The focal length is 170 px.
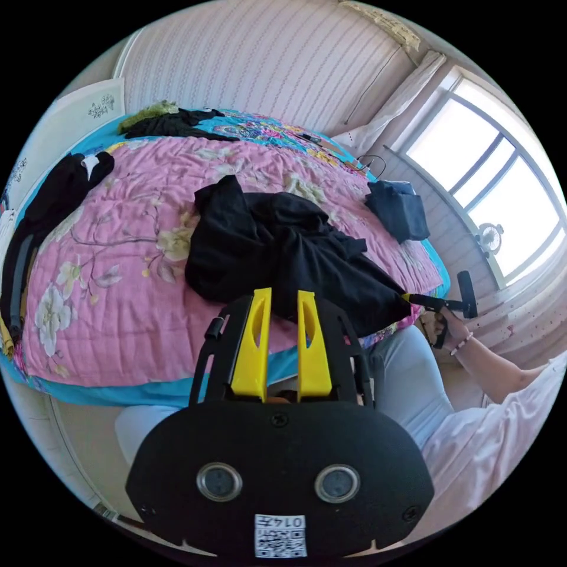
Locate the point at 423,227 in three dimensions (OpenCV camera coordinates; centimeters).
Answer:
(89.2, -39.9, 81.5)

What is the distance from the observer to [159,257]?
1.025 feet

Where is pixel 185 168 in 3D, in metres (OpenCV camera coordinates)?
(-0.400, -0.480, 0.481)

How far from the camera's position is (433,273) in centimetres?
90.0

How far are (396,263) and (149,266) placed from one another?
92.9cm

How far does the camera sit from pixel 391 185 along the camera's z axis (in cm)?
78.2

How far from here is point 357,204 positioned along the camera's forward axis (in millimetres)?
871

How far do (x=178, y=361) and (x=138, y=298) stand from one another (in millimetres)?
152

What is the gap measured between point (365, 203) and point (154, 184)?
1116 millimetres

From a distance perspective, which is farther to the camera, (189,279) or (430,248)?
(430,248)

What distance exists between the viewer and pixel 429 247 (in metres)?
1.161

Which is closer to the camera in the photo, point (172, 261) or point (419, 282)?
point (172, 261)

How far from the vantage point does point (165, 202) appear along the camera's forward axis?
373mm

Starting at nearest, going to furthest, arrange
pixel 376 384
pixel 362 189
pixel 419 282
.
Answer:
pixel 376 384 → pixel 419 282 → pixel 362 189

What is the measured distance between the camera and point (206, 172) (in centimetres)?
51.1

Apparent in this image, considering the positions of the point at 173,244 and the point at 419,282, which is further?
the point at 419,282

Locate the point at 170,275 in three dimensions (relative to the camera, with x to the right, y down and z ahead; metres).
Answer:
(-0.249, -0.029, 0.308)

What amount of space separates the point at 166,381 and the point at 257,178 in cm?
76.2

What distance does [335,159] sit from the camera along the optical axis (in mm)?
1312

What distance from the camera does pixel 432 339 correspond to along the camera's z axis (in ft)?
6.054

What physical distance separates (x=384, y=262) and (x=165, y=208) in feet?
2.754

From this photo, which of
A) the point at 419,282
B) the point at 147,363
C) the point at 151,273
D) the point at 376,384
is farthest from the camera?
the point at 419,282

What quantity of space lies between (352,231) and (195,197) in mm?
605
